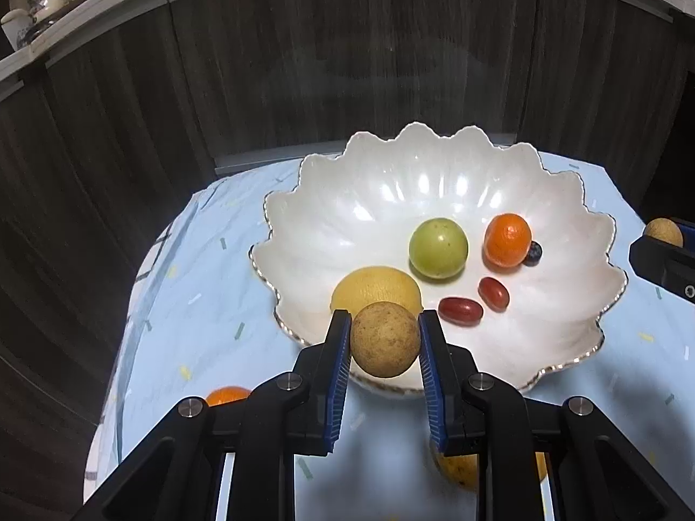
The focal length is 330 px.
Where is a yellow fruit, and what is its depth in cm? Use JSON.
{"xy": [374, 283], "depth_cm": 20.4}
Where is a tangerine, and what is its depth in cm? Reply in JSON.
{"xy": [509, 232], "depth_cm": 25.2}
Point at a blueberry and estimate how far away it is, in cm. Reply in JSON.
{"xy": [536, 252], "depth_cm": 26.8}
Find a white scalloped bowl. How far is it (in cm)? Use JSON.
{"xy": [353, 211], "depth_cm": 31.8}
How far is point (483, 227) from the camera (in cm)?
31.4
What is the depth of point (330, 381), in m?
0.08
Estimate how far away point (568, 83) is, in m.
0.50
